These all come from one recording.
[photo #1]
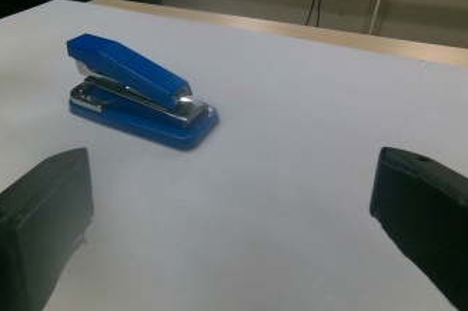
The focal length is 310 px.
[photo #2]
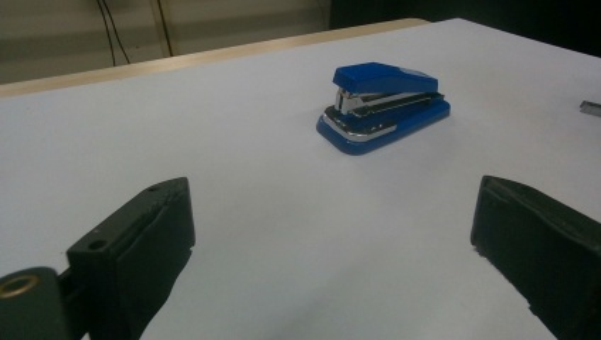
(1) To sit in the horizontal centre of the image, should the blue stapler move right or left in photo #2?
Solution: left
